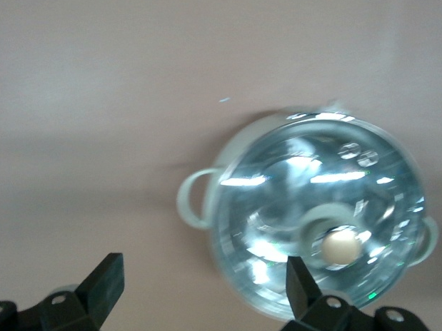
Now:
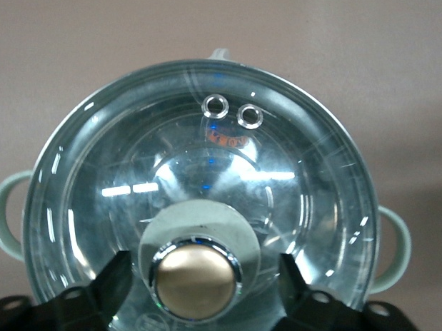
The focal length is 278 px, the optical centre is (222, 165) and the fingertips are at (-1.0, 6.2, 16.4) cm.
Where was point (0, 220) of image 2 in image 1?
[187, 202]
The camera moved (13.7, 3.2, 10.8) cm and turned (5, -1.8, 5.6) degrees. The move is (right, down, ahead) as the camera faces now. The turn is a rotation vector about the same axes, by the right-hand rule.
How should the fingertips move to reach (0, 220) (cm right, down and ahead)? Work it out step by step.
Match in image 1: (187, 202)
Lens distortion: small
Without the rotation = (187, 202) rotated by (-5, 1.8, -5.6) degrees = (200, 230)
Parallax in x = 200 - 0 = 200 px
Pixels from centre = 200 - 222 = -22 px
Depth = (focal length * move right - pixels from centre * move ahead) / parallax = (278 * 13.7 - (-22) * 10.8) / 200 = (3808.6 - (-237.6)) / 200 = 4046.2 / 200 = 20.2 cm
Right of the camera ~ -16.4 cm
Down from the camera ~ 4.0 cm
From the fingertips = (right, down, depth) - fingertips = (-16.4, 4.0, 20.2) - (-1.0, 6.2, 16.4) = (-15.4, -2.2, 3.8) cm
Between the fingers? no
